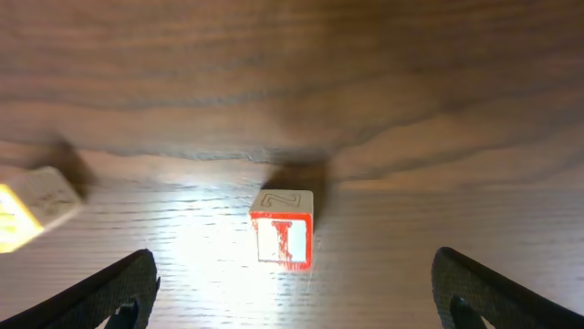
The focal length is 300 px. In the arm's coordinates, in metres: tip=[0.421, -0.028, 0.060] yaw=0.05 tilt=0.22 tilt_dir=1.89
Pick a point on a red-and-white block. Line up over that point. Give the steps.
Red-and-white block: pixel (283, 206)
Spot straight below the gripper: (294, 220)
Offset right in the picture ≈ -0.006 m
Offset up in the picture ≈ 0.003 m
Picture right, in the arm's axes = (cos(yaw), sin(yaw)) = (cos(0.05), sin(0.05)) = (0.999, 0.050)
Picture up, in the arm's axes = (-sin(yaw), cos(yaw)) = (-0.050, 0.999)
Move = offset right × picture right + offset up × picture up = -0.006 × (0.999, 0.050) + 0.003 × (-0.050, 0.999) = (-0.006, 0.003) m
Target = tip + move = (0.421, -0.028) + (-0.006, 0.003) = (0.415, -0.025) m
Length of the move = √((-0.006)² + 0.003²) = 0.007 m
Lined up before the move (within 0.02 m)? 0.007 < 0.02, so yes
